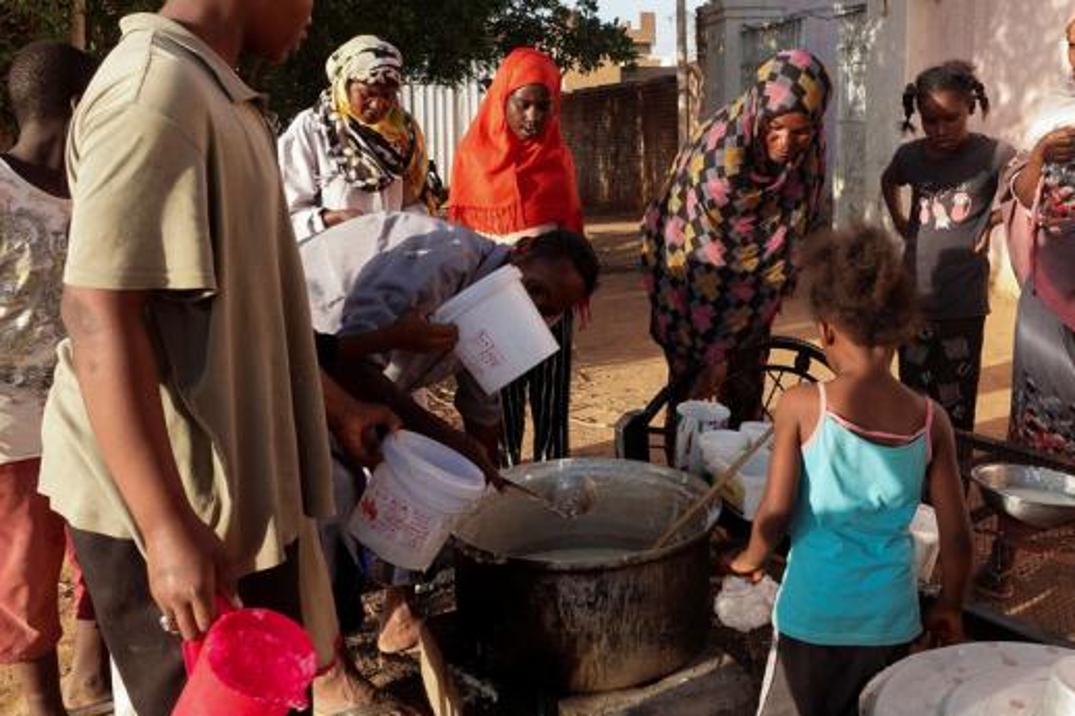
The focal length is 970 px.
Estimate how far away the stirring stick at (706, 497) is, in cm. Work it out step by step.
Endpoints: (772, 429), (655, 551)
Actual size ≈ 39.8 cm
Apparent size = √((772 − 655)² + (551 − 429)²) = 169 px
Depth = focal length × actual size / apparent size = 970 × 39.8 / 169 = 228.4 cm
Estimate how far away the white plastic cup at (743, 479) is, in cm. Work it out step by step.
Endpoints: (749, 422), (749, 520)
Actual size ≈ 27.5 cm
Apparent size = 520 − 422 = 98 px
Depth = focal length × actual size / apparent size = 970 × 27.5 / 98 = 272.2 cm
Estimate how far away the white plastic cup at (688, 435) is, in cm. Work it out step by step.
Endpoints: (695, 399), (695, 471)
Actual size ≈ 22.3 cm
Apparent size = 471 − 399 = 72 px
Depth = focal length × actual size / apparent size = 970 × 22.3 / 72 = 300.4 cm
